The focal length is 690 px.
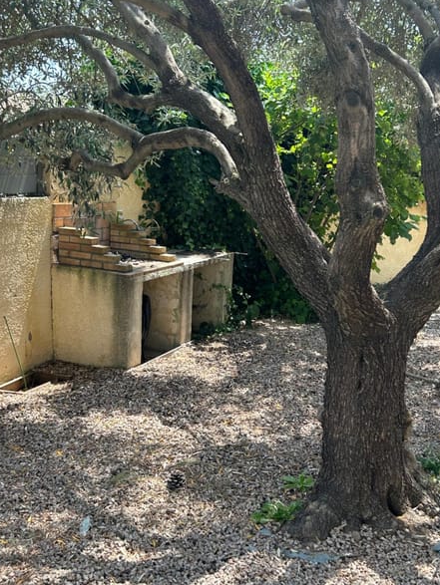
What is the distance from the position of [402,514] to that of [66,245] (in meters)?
4.77

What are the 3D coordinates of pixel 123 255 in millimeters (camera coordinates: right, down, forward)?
(-1175, -448, 8307)

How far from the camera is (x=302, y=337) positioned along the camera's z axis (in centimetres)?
918

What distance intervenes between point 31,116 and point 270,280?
247 inches

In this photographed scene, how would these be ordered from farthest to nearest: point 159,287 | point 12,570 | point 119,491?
point 159,287
point 119,491
point 12,570

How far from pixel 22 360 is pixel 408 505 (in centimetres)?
448

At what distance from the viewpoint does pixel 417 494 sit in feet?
14.1

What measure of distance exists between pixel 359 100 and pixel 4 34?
3.61m

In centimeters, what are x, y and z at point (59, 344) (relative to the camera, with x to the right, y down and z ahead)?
(-181, 59, 774)

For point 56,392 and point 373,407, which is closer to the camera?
point 373,407

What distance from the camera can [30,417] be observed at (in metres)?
6.06

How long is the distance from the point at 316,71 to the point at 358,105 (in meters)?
4.01

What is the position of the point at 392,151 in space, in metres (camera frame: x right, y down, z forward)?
(2.42, -1.97, 9.59)

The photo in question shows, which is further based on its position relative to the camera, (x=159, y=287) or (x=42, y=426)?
(x=159, y=287)

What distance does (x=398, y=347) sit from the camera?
404 cm

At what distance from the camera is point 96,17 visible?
6.13 metres

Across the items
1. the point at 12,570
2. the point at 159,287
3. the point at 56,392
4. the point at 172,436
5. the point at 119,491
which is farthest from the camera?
the point at 159,287

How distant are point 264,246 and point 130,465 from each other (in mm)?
5920

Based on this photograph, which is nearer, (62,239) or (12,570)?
(12,570)

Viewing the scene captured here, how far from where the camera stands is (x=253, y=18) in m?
6.87

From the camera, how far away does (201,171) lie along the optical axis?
9624mm

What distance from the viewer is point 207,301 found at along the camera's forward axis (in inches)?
375

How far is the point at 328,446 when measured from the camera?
4.13m
